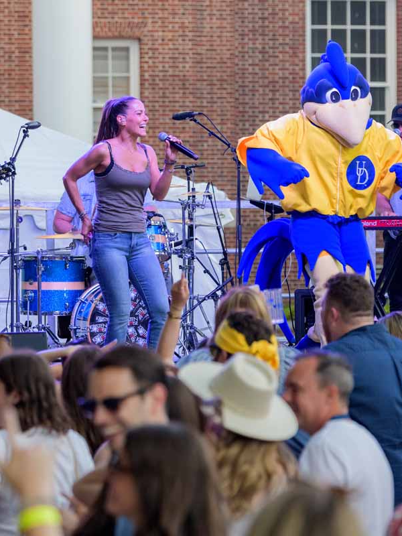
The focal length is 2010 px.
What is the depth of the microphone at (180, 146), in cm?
1258.6
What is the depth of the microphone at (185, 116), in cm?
1460.3
